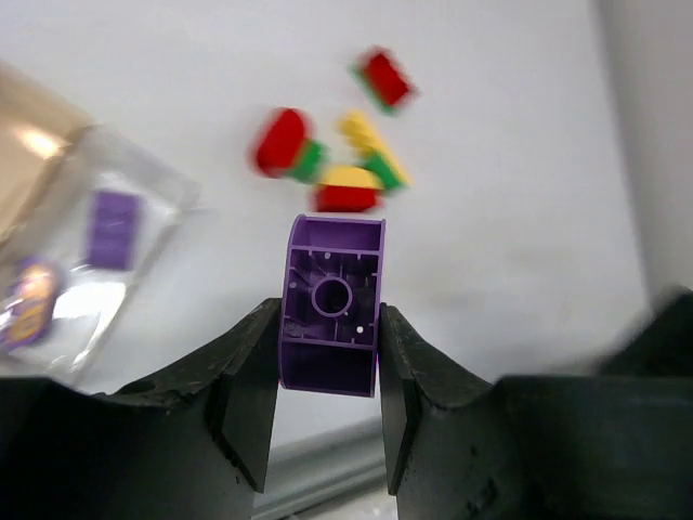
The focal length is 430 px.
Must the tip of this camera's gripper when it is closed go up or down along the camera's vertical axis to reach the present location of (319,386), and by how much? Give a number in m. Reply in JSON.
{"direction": "down", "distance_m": 0.024}

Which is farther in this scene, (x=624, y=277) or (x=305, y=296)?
(x=624, y=277)

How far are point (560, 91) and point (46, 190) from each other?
28.43 inches

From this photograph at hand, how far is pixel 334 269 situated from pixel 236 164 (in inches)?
11.37

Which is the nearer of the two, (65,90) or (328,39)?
(65,90)

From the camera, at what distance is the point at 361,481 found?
42.6 centimetres

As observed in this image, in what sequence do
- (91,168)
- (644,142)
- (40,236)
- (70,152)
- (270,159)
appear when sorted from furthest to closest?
1. (644,142)
2. (270,159)
3. (91,168)
4. (40,236)
5. (70,152)

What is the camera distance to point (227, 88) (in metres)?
0.408

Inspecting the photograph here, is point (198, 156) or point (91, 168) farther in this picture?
point (198, 156)

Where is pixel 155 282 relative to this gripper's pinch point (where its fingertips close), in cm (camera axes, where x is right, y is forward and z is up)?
(-15.3, 20.3, 0.2)

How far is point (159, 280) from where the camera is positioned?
354mm

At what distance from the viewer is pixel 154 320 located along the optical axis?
1.141ft

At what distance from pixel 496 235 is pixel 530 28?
36.8cm

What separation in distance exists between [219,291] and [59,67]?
0.222 metres

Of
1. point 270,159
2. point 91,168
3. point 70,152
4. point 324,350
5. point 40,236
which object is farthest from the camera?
point 270,159

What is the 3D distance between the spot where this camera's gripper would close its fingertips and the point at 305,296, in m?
0.010

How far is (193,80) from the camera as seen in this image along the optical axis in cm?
39.2

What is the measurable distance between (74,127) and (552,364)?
1.975 ft

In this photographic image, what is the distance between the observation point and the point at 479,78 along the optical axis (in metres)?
0.592

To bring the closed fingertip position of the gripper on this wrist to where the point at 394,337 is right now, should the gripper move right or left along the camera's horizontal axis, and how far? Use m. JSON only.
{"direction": "right", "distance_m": 0.018}

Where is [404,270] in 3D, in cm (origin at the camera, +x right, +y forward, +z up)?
(6.5, 48.0, -0.7)

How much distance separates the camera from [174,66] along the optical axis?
0.386 meters

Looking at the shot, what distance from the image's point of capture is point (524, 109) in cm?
63.3

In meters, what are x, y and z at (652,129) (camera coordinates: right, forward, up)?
(0.538, 0.739, 0.237)

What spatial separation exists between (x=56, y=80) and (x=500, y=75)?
55.3 cm

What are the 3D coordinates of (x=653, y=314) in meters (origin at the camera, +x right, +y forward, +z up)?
(0.182, 0.249, -0.030)

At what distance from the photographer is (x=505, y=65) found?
627 millimetres
